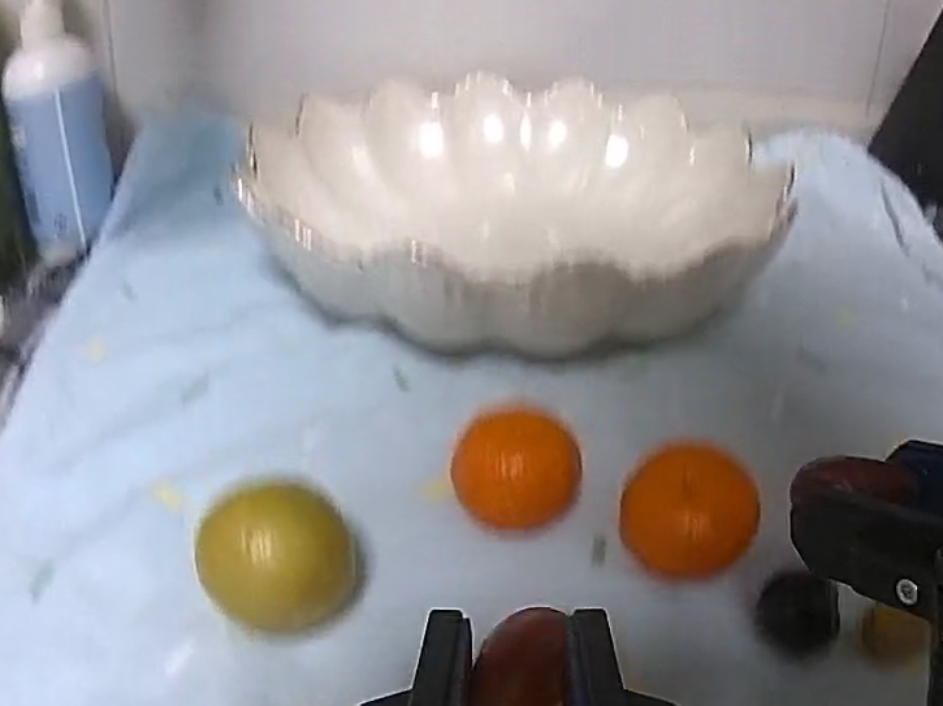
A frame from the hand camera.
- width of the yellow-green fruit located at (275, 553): 5 cm
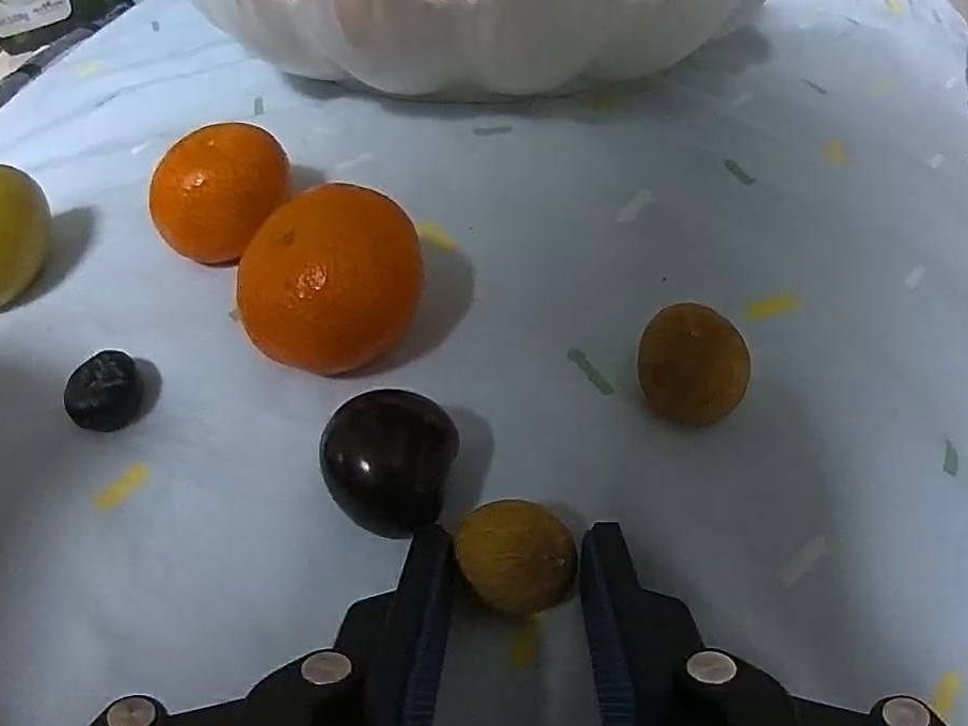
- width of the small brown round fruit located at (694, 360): 3 cm
